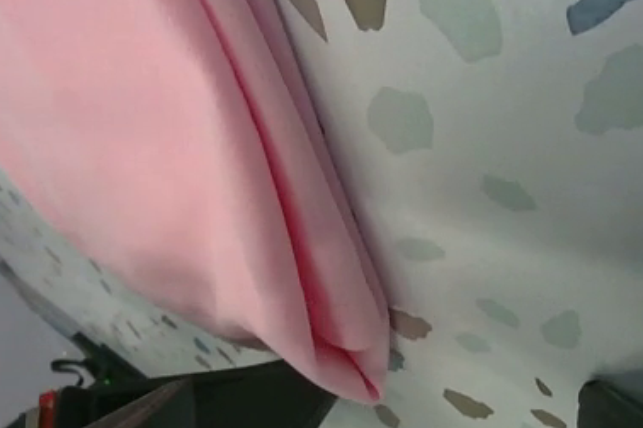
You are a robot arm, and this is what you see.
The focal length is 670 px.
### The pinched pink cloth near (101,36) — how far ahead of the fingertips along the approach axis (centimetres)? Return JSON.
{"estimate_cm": 6.8}

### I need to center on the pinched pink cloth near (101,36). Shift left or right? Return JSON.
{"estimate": "left"}

